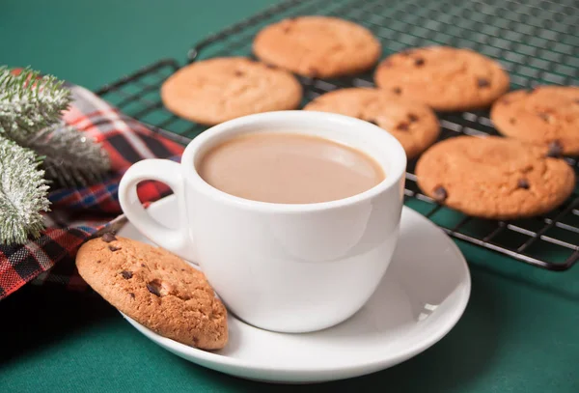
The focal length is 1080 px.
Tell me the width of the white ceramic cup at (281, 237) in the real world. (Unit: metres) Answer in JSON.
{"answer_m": 0.085}
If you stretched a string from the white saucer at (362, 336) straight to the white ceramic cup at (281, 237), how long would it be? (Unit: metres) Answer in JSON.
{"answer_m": 0.059}
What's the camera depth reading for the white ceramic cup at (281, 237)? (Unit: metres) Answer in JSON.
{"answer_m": 0.404}
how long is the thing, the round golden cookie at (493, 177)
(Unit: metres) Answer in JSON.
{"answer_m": 0.078}
